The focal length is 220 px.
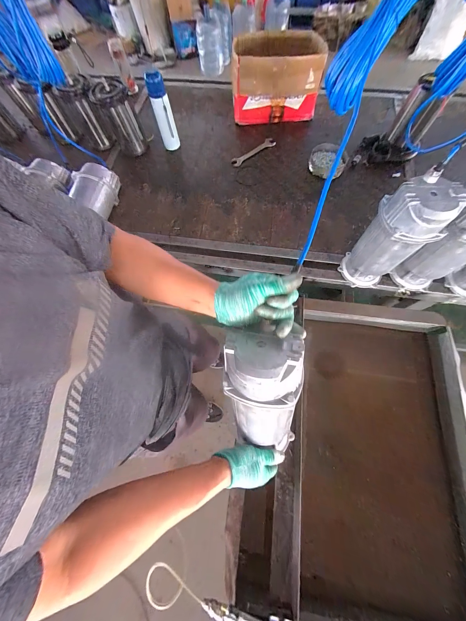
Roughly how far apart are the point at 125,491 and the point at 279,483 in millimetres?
373

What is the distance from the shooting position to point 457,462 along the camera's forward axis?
0.58m

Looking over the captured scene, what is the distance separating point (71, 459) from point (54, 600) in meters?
0.20

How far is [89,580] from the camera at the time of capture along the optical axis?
26.8cm

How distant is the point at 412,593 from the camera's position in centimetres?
52.2

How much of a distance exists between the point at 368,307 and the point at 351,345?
0.604 ft

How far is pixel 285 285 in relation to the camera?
30.5cm

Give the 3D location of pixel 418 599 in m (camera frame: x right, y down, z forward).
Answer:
(0.438, 0.684, 0.514)

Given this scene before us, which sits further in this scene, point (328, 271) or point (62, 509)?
point (328, 271)

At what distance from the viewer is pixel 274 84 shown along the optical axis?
877 mm

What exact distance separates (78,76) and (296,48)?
3.047 feet

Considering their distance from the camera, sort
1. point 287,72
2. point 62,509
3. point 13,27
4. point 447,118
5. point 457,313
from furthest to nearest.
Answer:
point 457,313, point 447,118, point 287,72, point 13,27, point 62,509

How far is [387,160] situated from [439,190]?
56.4 centimetres

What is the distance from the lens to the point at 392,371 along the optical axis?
731mm

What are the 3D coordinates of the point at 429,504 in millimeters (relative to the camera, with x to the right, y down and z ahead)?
(528, 522, 585)

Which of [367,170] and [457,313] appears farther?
[457,313]

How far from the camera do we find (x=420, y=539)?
565 mm

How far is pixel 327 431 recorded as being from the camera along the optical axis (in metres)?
0.77

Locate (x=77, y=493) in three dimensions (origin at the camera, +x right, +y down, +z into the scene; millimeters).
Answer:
(-161, 188, 223)

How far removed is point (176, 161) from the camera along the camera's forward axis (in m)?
1.01

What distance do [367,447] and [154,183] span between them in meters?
1.42

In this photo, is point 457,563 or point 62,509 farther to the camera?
point 457,563

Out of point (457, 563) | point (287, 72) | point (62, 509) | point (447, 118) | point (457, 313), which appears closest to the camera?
point (62, 509)
